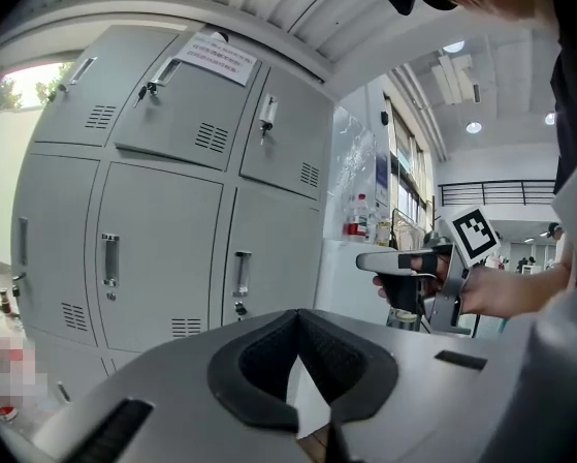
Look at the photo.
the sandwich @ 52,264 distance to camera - Not in frame
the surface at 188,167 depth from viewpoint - 0.298 m
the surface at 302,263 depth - 0.462 m
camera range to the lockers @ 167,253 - 0.282 m
